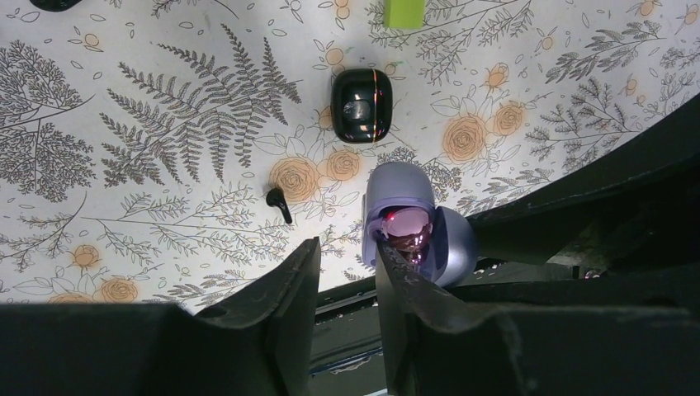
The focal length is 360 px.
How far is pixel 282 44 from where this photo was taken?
24.5cm

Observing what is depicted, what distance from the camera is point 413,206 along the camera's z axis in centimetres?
13.2

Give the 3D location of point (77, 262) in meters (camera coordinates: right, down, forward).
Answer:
(-0.217, 0.048, 0.277)

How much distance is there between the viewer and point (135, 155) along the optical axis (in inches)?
10.03

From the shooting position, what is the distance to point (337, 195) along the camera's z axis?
29.9cm

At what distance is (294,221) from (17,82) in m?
0.203

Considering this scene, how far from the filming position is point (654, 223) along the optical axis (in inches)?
4.89

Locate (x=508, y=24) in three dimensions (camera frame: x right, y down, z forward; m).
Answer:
(0.121, -0.136, 0.270)

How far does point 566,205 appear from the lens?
0.123 meters

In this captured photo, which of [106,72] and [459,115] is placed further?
[459,115]

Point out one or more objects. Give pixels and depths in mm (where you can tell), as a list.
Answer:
- tiny black earbud (279, 204): 274 mm
- glossy black charging case (361, 104): 249 mm
- lime block (404, 11)

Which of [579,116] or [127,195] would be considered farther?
[579,116]

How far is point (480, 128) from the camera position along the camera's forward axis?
0.300 meters

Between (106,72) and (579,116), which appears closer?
(106,72)

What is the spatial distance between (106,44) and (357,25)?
0.543ft

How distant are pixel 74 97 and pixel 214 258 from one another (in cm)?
15.0

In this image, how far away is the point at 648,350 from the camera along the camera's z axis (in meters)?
0.031

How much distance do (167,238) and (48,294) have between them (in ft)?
0.350
